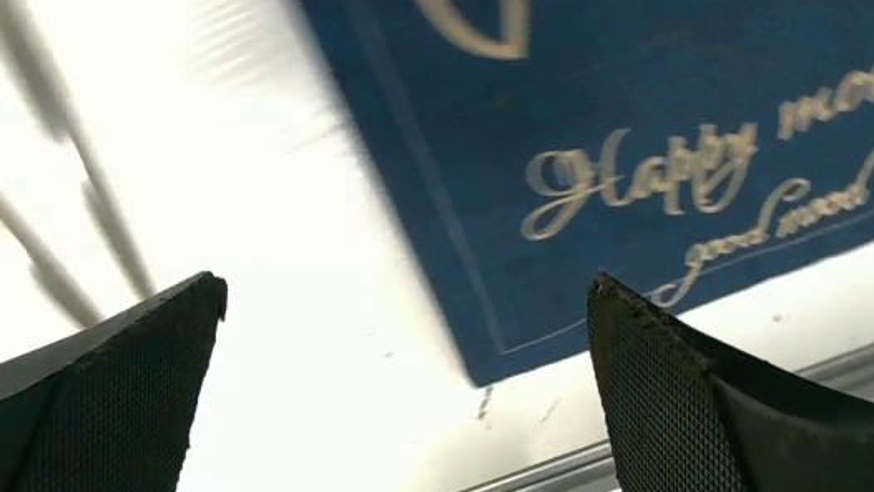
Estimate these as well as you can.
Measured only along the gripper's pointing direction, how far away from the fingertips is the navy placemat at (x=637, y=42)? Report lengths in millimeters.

95 millimetres

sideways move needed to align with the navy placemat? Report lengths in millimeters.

right by 74 millimetres

